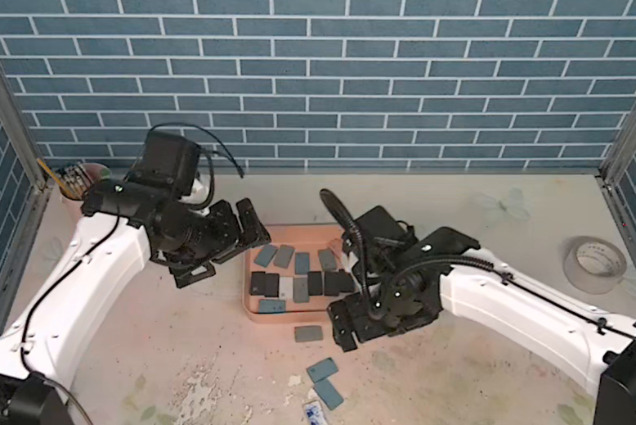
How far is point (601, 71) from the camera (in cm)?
109.3
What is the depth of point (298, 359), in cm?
97.4
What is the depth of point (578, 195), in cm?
121.4
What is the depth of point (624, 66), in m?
1.089
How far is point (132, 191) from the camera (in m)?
0.603
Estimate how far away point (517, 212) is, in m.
1.181
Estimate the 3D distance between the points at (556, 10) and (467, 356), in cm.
59.1
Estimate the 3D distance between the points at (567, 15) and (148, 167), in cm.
76.2
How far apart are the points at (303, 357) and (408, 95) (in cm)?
51.9
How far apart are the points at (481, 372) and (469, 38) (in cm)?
56.2
